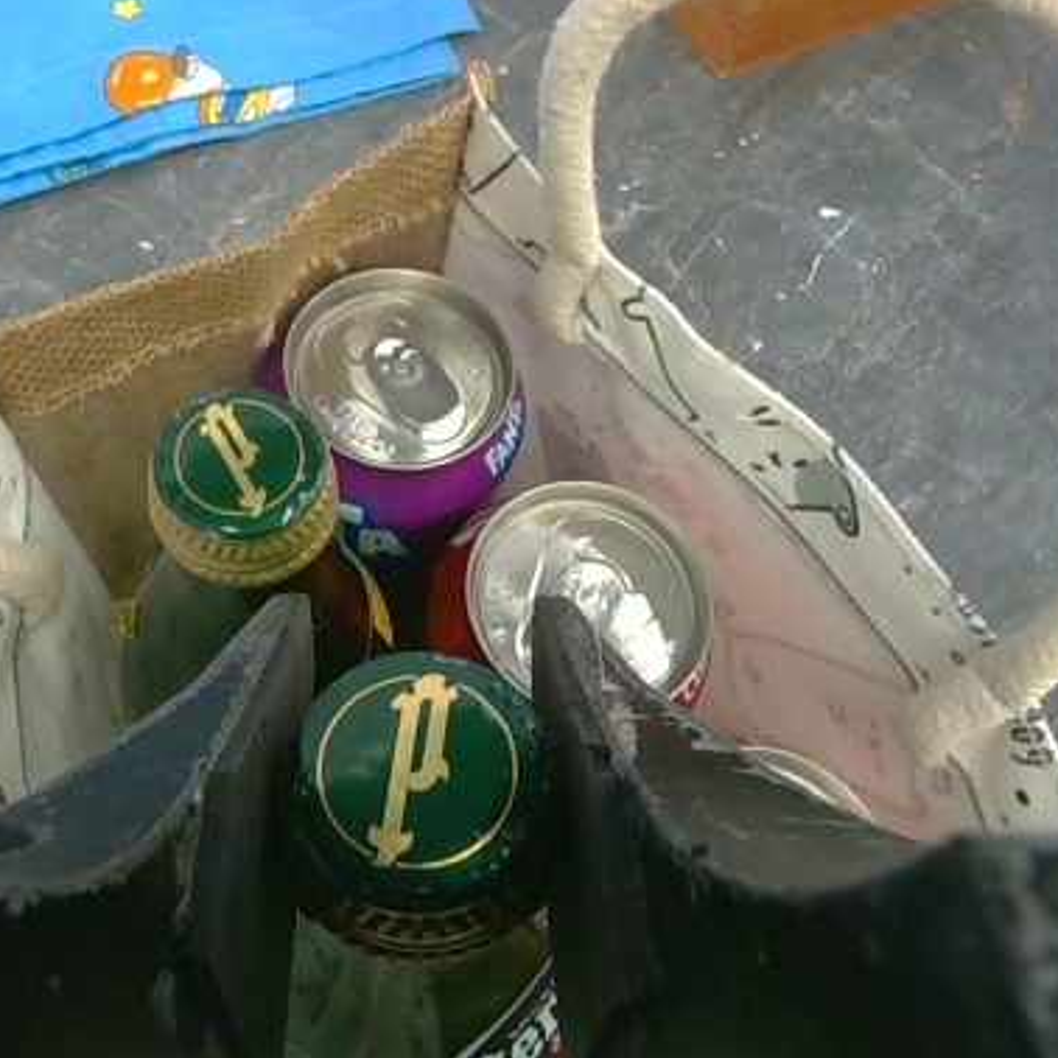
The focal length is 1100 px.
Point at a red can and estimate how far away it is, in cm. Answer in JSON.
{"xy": [586, 544], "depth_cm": 23.7}
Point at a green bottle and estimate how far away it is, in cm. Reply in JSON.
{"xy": [396, 726], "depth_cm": 10.6}
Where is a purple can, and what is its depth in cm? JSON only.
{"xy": [401, 368], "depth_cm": 25.2}
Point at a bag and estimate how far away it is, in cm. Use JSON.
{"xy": [855, 670], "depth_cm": 23.0}
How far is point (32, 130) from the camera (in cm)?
40.1
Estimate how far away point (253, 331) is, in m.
0.24
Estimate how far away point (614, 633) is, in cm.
22.8
